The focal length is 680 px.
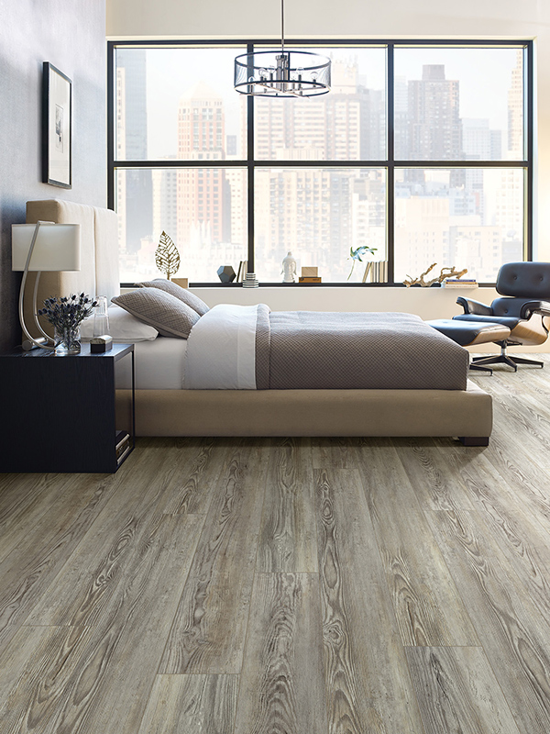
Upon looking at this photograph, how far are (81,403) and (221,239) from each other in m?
4.17

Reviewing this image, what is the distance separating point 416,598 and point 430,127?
19.2 ft

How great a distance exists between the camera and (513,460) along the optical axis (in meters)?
3.18

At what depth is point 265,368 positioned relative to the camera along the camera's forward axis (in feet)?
11.1

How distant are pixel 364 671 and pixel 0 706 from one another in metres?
0.78

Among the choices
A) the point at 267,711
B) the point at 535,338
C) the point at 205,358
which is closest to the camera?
the point at 267,711

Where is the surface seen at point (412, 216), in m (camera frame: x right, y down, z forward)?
(1.39, -1.51, 6.84)

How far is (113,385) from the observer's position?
2.94 m

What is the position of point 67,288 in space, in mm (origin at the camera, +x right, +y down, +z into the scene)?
(-1205, -455, 3934)

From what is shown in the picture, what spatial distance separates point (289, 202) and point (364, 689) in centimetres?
585

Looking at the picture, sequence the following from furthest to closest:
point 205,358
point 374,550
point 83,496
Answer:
point 205,358, point 83,496, point 374,550

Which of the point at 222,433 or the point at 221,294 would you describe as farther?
the point at 221,294

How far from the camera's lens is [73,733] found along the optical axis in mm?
1315

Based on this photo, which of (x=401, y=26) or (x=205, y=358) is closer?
(x=205, y=358)

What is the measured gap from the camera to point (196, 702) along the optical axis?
1.41 meters

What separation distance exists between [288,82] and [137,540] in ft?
9.81

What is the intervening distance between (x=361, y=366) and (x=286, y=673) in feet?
6.72

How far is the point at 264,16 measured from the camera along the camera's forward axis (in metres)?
6.32

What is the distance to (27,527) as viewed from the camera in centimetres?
235

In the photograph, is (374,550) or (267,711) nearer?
(267,711)

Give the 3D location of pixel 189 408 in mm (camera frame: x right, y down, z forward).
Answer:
(-423, 206, 3348)

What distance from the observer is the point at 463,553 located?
2.14 metres

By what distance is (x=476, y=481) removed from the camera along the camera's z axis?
113 inches
